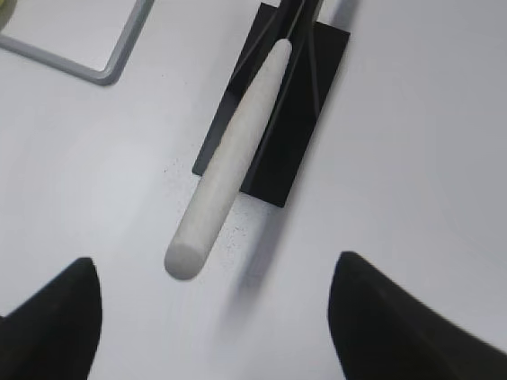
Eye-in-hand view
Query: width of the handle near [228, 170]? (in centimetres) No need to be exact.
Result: 2 cm.
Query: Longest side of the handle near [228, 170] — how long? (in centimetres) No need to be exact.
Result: 13 cm.
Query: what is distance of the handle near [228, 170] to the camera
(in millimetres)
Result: 204 mm.
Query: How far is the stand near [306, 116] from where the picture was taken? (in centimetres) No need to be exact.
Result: 35 cm.
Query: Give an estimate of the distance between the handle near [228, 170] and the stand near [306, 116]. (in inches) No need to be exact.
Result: 7 in.
